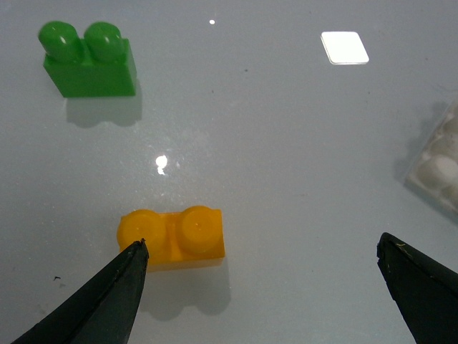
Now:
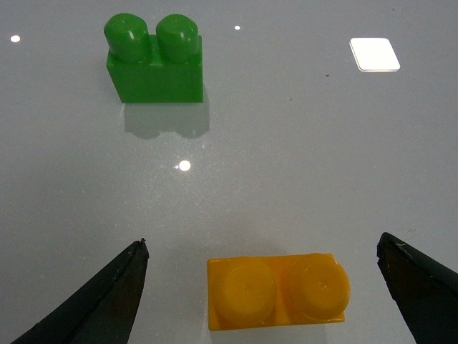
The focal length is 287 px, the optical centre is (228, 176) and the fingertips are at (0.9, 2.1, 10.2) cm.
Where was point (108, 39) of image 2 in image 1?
[42, 43]
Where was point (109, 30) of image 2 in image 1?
[42, 36]
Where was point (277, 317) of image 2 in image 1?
[172, 254]
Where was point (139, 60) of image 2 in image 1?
[74, 60]
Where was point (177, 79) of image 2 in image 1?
[108, 76]
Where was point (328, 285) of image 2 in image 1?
[202, 226]
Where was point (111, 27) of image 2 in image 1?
[43, 34]
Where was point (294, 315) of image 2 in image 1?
[185, 252]
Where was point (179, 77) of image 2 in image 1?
[110, 74]
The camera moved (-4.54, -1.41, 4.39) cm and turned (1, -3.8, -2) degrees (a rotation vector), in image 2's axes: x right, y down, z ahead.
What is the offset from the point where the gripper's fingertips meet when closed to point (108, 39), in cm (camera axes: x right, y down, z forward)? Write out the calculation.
In image 1: (42, 43)
Lens distortion: small
With the camera's turn undone = (42, 43) rotated by (-1, 3.8, 2) degrees = (74, 48)
Parallax in x = 74 - 108 = -34 px
Pixels from centre = 74 - 228 = -154 px
Depth = (focal length * move right - pixels from centre * move ahead) / parallax = (287 * (-4.54) - (-154) * 4.39) / (-34) = (-1302.98 - (-676.06)) / (-34) = -626.92 / (-34) = 18.4 cm
Right of the camera ~ -7.8 cm
Down from the camera ~ -8.9 cm
Offset = (right, down, depth) - fingertips = (-7.8, -8.9, 18.4) - (0.9, 2.1, 10.2) = (-8.7, -11.0, 8.2) cm
Is that point where the fingertips would close? no
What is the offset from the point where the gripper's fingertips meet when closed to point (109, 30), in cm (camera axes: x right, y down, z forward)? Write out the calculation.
In image 1: (42, 36)
Lens distortion: small
With the camera's turn undone = (42, 36) rotated by (-1, 3.8, 2) degrees = (74, 42)
Parallax in x = 74 - 109 = -35 px
Pixels from centre = 74 - 228 = -154 px
Depth = (focal length * move right - pixels from centre * move ahead) / parallax = (287 * (-4.54) - (-154) * 4.39) / (-35) = (-1302.98 - (-676.06)) / (-35) = -626.92 / (-35) = 17.9 cm
Right of the camera = (x - centre x) * depth / focal length = (109 - 228) * 17.9 / 287 = -7.4 cm
Down from the camera = (y - centre y) * depth / focal length = (30 - 176) * 17.9 / 287 = -9.1 cm
Offset = (right, down, depth) - fingertips = (-7.4, -9.1, 17.9) - (0.9, 2.1, 10.2) = (-8.3, -11.2, 7.7) cm
Is that point where the fingertips would close? no
